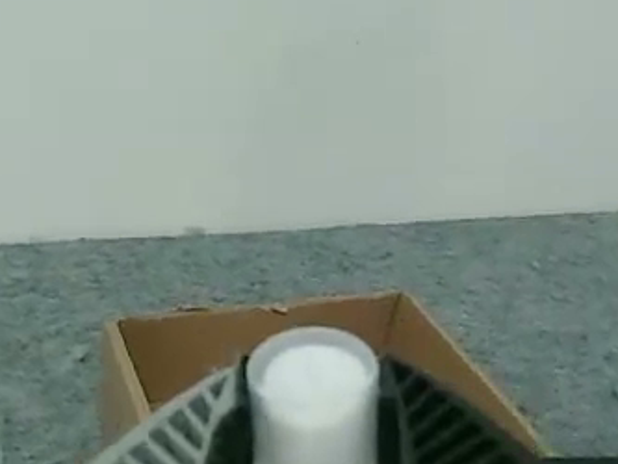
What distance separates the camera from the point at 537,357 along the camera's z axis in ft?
1.734

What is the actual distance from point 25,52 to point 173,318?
0.671ft

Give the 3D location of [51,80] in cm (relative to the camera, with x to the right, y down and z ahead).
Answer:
(-15.3, -9.0, 51.0)

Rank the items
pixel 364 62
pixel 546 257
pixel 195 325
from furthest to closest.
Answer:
1. pixel 546 257
2. pixel 364 62
3. pixel 195 325

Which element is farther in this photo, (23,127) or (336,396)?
(23,127)

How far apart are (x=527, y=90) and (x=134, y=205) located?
12.17 inches

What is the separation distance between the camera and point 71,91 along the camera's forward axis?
51.8 centimetres

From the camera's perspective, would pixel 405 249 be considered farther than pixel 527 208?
No

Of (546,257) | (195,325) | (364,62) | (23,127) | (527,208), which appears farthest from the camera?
(527,208)

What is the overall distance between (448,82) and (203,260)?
0.723 ft

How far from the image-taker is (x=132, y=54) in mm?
518

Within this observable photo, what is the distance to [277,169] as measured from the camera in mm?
596

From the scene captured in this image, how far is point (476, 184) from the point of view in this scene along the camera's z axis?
672mm

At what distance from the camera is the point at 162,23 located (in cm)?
51.4

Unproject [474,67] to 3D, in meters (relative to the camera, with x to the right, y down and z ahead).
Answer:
(0.121, -0.121, 0.611)

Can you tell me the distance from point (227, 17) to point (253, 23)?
0.057ft

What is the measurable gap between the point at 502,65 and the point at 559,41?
0.051 metres

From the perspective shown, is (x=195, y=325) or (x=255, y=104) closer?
(x=195, y=325)

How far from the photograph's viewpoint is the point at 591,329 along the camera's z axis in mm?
564

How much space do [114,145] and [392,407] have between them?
45.7cm

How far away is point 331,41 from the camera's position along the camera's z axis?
561 millimetres

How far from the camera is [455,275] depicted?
59.4 centimetres

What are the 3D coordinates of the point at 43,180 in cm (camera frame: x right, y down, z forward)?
(-16.7, -3.2, 54.1)
